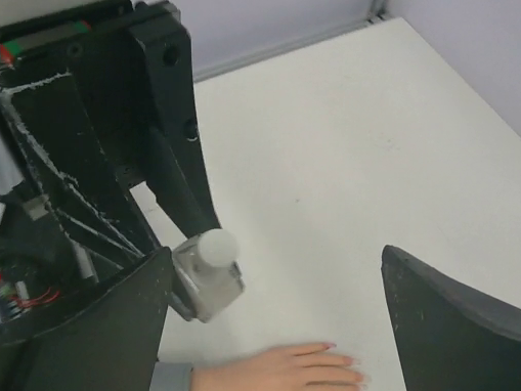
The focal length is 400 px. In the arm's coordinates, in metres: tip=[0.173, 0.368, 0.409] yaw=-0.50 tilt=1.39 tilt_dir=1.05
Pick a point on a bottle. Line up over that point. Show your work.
Bottle: at (208, 270)
Going straight down, the gripper lands at: (250, 374)
Offset right in the picture: about -0.028 m
Offset up in the picture: about 0.005 m
Picture right, in the arm's axes = (cos(yaw), sin(yaw)) = (cos(-0.50), sin(-0.50)) = (0.878, -0.479)
Picture up, in the arm's axes = (-sin(yaw), cos(yaw)) = (0.479, 0.878)
Move = offset right * picture right + offset up * picture up = -0.028 * (0.878, -0.479) + 0.005 * (0.479, 0.878) = (-0.022, 0.018) m
Target = tip + move = (0.173, 0.368) + (-0.022, 0.018) = (0.151, 0.386) m
Length of the move = sqrt((-0.022)^2 + 0.018^2) = 0.028 m
Lined up to begin with (within 0.02 m)? 0.028 >= 0.02, so no
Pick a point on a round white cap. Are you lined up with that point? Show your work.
Round white cap: at (216, 245)
Going straight down, the gripper lands at: (250, 374)
Offset right in the picture: about -0.025 m
Offset up in the picture: about 0.016 m
Picture right, in the arm's axes = (cos(yaw), sin(yaw)) = (cos(-0.50), sin(-0.50)) = (0.878, -0.479)
Picture up, in the arm's axes = (-sin(yaw), cos(yaw)) = (0.479, 0.878)
Move = offset right * picture right + offset up * picture up = -0.025 * (0.878, -0.479) + 0.016 * (0.479, 0.878) = (-0.014, 0.026) m
Target = tip + move = (0.173, 0.368) + (-0.014, 0.026) = (0.159, 0.394) m
Length of the move = sqrt((-0.014)^2 + 0.026^2) = 0.030 m
Lined up (within 0.02 m)? 0.030 >= 0.02, so no
